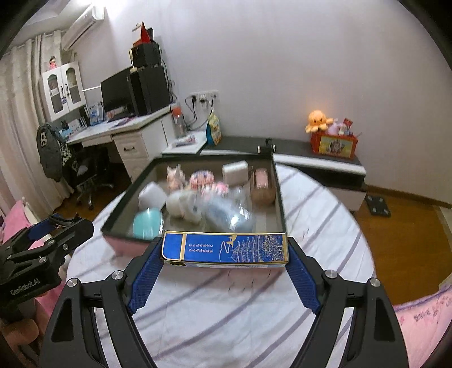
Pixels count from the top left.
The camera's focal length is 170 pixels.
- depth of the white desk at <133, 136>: 1016 mm
